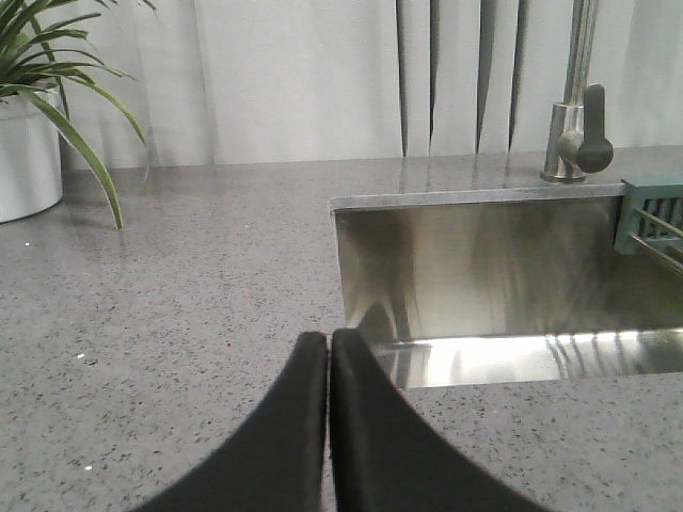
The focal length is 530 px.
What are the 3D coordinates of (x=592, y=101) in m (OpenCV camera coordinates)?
(0.276, -0.136, 0.556)

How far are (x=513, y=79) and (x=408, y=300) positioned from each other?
353 millimetres

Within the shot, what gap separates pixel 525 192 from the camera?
24.75 inches

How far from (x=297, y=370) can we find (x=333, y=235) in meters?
0.419

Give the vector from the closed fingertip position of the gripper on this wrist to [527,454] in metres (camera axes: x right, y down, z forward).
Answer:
(0.091, 0.073, 0.124)

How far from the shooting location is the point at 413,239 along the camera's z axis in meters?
0.625

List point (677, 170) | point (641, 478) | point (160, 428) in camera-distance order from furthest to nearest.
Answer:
point (677, 170) → point (160, 428) → point (641, 478)

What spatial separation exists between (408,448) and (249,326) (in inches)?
11.53

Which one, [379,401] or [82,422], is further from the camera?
[82,422]

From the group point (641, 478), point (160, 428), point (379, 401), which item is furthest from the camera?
point (160, 428)

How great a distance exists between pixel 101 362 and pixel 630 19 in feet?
2.493

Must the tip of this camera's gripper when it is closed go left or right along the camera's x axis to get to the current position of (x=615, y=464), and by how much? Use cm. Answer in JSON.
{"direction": "right", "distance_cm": 12.7}

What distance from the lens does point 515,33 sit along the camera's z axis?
71.6 centimetres

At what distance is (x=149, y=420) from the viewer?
274mm

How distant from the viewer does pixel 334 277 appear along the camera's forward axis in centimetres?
42.0

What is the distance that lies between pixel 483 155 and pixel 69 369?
62.1 cm

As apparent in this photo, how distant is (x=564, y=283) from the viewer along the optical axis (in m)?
0.659

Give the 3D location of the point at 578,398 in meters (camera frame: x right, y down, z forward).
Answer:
(0.131, 0.088, 0.279)

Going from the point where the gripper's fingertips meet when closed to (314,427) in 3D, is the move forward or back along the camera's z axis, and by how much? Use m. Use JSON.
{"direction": "back", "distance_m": 0.042}

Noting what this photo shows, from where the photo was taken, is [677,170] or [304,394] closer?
[304,394]

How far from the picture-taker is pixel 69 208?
60.3 cm

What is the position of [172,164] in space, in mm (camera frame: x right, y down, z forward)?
(-229, -98, 771)

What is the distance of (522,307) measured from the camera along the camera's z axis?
66.4 cm

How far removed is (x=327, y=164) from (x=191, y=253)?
1.059 ft

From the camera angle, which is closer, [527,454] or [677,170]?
[527,454]

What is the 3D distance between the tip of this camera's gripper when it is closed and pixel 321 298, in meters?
0.270

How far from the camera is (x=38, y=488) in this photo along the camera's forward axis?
236 mm
